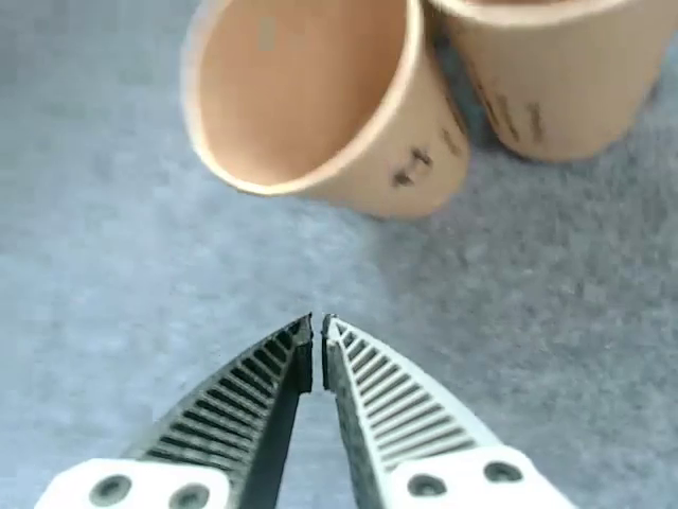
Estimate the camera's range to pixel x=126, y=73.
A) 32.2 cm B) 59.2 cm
A

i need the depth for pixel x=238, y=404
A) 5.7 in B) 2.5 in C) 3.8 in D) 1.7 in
C

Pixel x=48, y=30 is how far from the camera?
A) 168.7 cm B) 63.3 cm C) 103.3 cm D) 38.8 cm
D

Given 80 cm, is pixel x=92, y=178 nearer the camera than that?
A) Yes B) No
A

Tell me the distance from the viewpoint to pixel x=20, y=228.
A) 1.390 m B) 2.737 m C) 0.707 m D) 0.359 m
D

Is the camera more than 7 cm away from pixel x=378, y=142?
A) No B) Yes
B

